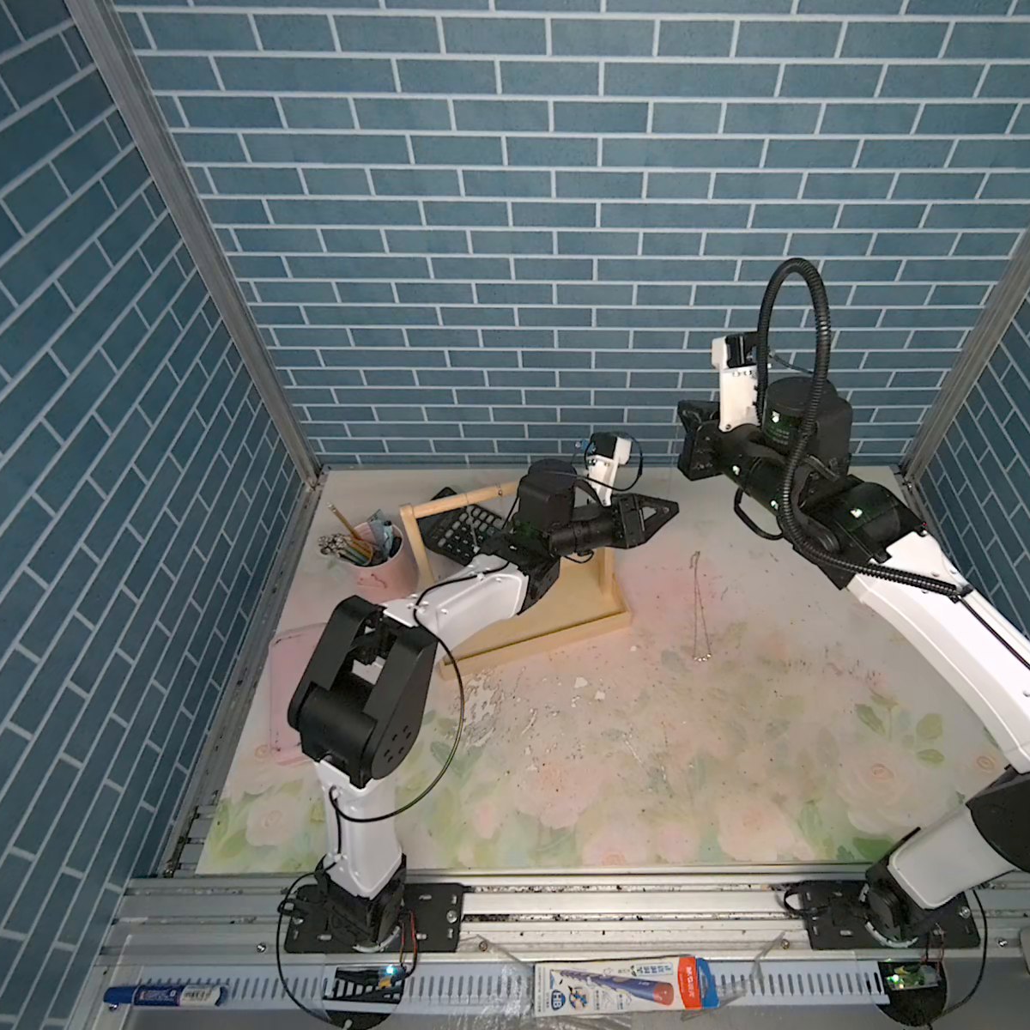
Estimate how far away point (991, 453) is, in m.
1.039
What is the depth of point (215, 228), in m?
0.906
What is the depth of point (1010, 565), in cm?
99.4
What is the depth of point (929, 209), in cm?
89.2
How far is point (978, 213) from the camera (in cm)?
90.0
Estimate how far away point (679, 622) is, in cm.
101.9
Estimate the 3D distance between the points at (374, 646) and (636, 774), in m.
0.467
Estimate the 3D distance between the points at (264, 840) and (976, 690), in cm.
82.9
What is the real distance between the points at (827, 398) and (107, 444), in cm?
79.1
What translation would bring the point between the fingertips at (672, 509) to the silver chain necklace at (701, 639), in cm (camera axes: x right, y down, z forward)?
6.6, 20.3, 15.1
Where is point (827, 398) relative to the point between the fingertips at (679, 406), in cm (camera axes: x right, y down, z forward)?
9.3, 3.1, -19.8
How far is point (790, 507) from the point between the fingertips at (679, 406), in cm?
23.3
